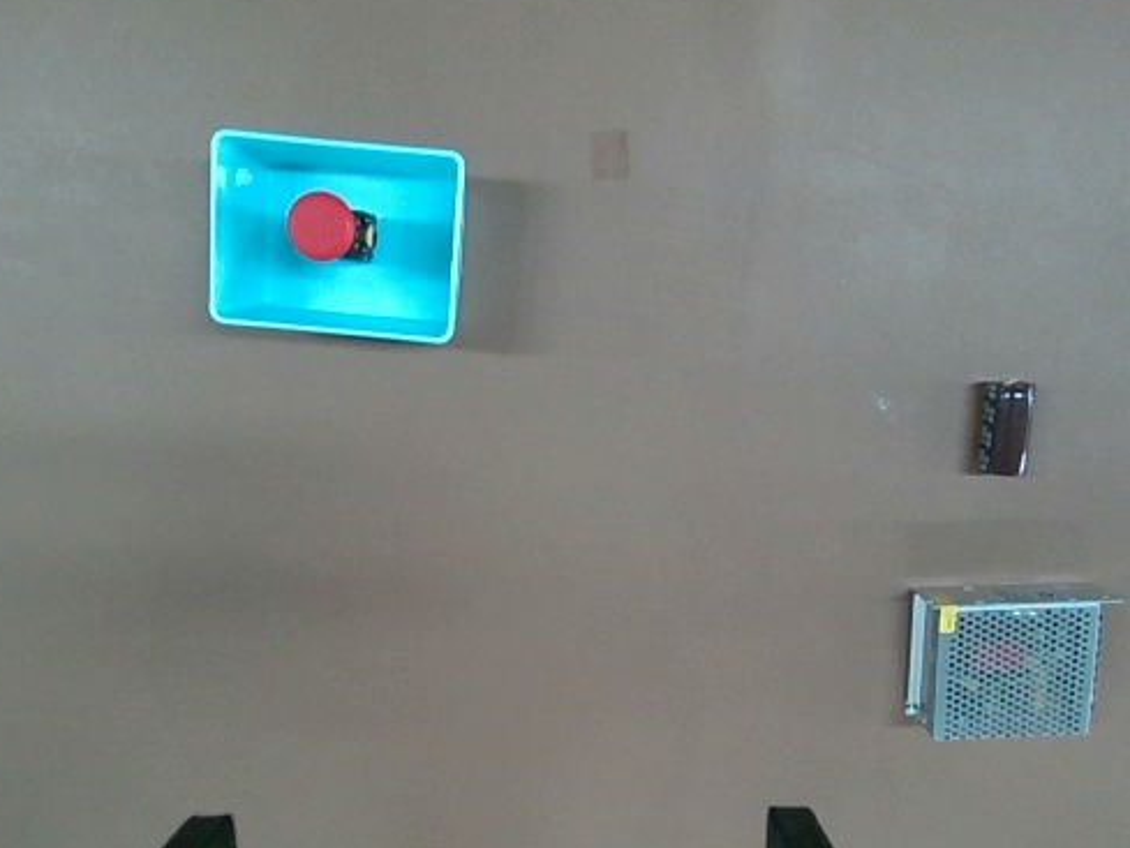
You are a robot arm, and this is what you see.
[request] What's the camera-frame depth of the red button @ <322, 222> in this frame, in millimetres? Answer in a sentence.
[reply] The z-distance from the camera to the red button @ <322, 222> is 500 millimetres.
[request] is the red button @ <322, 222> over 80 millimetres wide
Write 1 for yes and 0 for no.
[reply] 0
